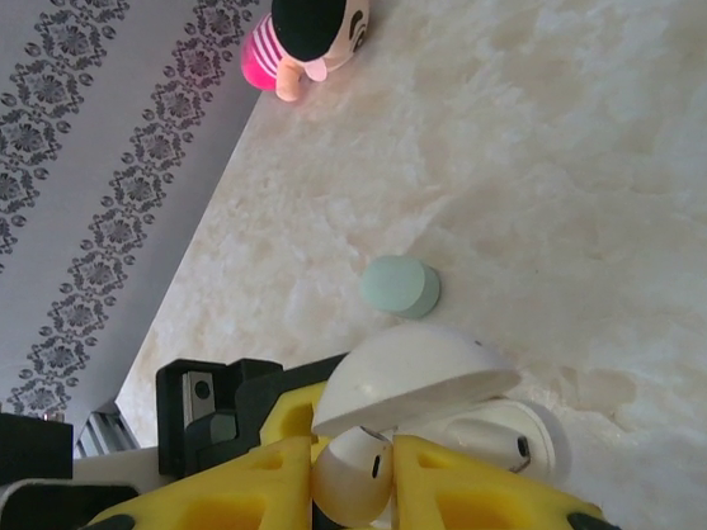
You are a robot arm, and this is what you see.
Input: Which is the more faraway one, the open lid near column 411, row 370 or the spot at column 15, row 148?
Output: The spot at column 15, row 148.
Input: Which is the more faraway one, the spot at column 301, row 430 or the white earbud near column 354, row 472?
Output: The spot at column 301, row 430.
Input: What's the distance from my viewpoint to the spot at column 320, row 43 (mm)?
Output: Roughly 479 millimetres.
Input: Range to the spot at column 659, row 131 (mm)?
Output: Roughly 288 millimetres.
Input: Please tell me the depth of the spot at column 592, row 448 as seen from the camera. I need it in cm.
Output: Roughly 25.6 centimetres.
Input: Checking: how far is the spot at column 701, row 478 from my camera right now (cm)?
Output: Roughly 22.3 centimetres.
